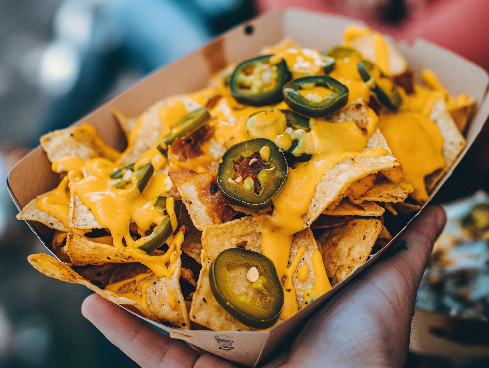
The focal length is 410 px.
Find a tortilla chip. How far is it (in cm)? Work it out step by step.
Position in the image: (250, 242)
Edges: (190, 310), (309, 229)
Size in the image = √((309 - 190)² + (310 - 229)²) = 144 px
Actual size ≈ 5.3 cm
Distance from the camera = focal length · actual size / size in the image = 410 · 5.3 / 144 = 15.1 cm
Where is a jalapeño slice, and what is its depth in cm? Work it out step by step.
Position in the image: (259, 293)
Edges: (219, 253), (274, 323)
Size in the image = √((274 - 219)² + (323 - 253)²) = 89 px
Actual size ≈ 3.0 cm
Distance from the camera = focal length · actual size / size in the image = 410 · 3.0 / 89 = 13.8 cm
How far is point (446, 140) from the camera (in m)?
0.188
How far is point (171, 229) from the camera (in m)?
0.159
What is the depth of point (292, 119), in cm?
16.9
